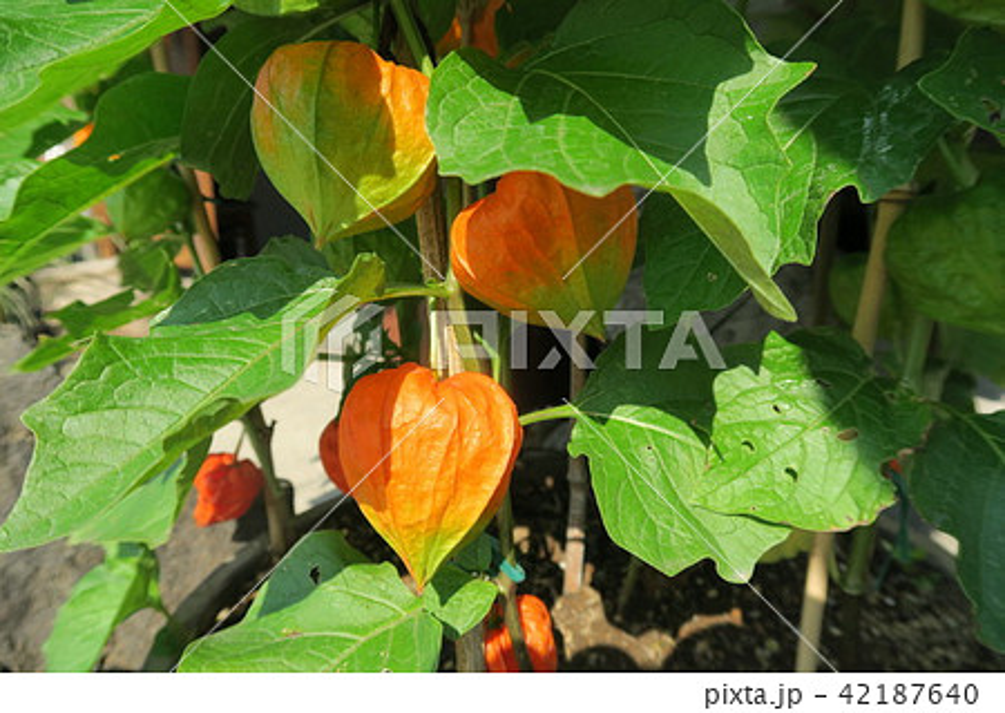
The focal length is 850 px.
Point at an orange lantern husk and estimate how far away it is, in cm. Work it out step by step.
Location: (427, 459)
Endpoints: (423, 586), (425, 367)
Apparent size = sqrt((425 - 423)^2 + (586 - 367)^2) = 219 px
True size: about 5.4 cm
Distance from the camera = focal length * true size / apparent size = 850 * 5.4 / 219 = 21.0 cm
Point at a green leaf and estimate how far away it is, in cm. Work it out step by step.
Location: (331, 631)
Endpoints: (182, 658), (438, 622)
Apparent size = sqrt((438 - 182)^2 + (658 - 622)^2) = 259 px
True size: about 7.3 cm
Distance from the camera = focal length * true size / apparent size = 850 * 7.3 / 259 = 24.0 cm
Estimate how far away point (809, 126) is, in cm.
23.6
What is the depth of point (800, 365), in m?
0.258
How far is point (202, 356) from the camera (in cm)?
18.6
